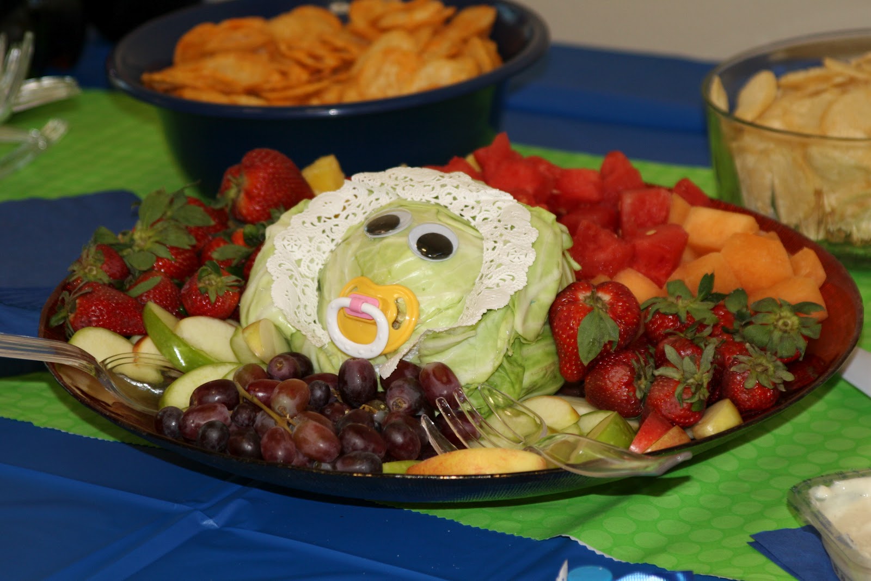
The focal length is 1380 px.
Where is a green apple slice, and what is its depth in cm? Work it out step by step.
Pixel: (194, 383)
Edge pixels: (159, 403), (238, 362)
Apparent size = √((238 − 159)² + (403 − 362)²) = 89 px
True size ≈ 4.3 cm
Distance = focal length × true size ÷ apparent size = 1380 × 4.3 ÷ 89 = 66.7 cm
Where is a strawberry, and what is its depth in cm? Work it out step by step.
Pixel: (592, 323)
Edge pixels: (559, 369), (625, 286)
Apparent size = √((625 − 559)² + (369 − 286)²) = 106 px
True size ≈ 5.1 cm
Distance = focal length × true size ÷ apparent size = 1380 × 5.1 ÷ 106 = 66.4 cm
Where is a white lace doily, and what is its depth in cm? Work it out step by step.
Pixel: (366, 201)
Edge pixels: (269, 258), (531, 225)
Apparent size = √((531 − 269)² + (258 − 225)²) = 264 px
True size ≈ 13.3 cm
Distance = focal length × true size ÷ apparent size = 1380 × 13.3 ÷ 264 = 69.5 cm
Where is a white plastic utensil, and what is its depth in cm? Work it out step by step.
Pixel: (532, 438)
Edge pixels: (438, 407), (686, 459)
Apparent size = √((686 − 438)² + (459 − 407)²) = 253 px
True size ≈ 11.4 cm
Distance = focal length × true size ÷ apparent size = 1380 × 11.4 ÷ 253 = 62.2 cm
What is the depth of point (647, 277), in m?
0.72
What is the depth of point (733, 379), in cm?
63.6
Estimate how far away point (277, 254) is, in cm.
69.4
